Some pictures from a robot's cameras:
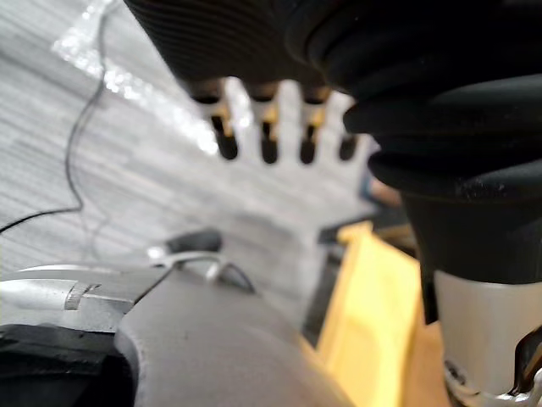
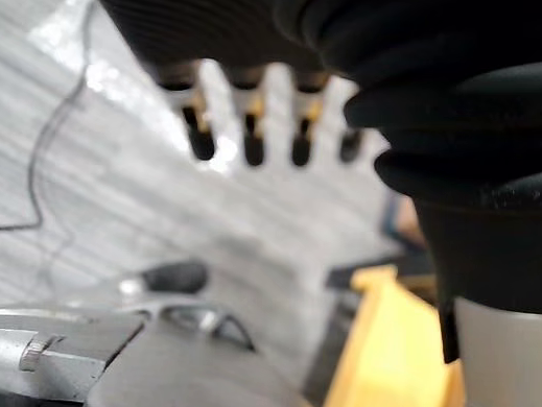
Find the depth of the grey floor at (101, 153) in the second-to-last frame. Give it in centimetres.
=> about 53.4 cm
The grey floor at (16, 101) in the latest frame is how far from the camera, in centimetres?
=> about 54.1 cm
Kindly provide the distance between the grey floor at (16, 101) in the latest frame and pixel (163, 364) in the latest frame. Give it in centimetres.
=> about 61.2 cm
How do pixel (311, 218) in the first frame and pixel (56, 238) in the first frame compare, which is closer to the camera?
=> pixel (56, 238) in the first frame
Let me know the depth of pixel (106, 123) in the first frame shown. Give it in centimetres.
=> about 54.3 cm
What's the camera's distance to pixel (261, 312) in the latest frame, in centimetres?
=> about 58.8 cm
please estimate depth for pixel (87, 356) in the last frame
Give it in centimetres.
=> about 12.6 cm
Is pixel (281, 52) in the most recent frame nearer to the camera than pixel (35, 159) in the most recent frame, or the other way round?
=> pixel (281, 52) in the most recent frame
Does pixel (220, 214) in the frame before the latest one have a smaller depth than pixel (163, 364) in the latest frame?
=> no
